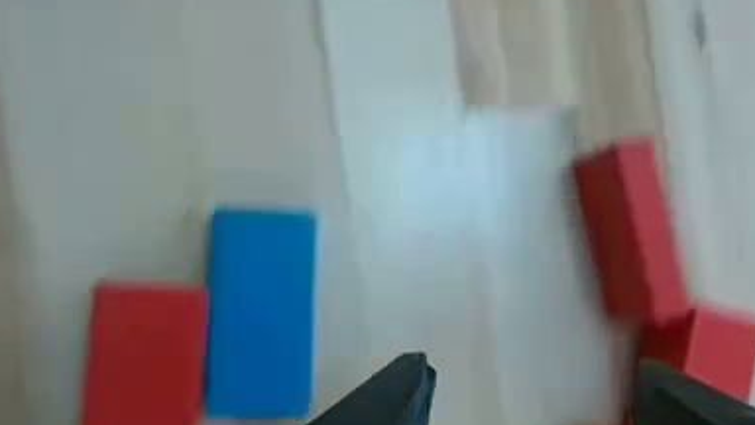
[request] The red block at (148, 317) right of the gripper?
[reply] no
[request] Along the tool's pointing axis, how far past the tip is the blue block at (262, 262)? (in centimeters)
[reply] Still 8.0 cm.
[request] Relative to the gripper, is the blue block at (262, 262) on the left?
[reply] yes
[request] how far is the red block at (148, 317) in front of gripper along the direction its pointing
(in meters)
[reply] 0.066 m along the approach axis.
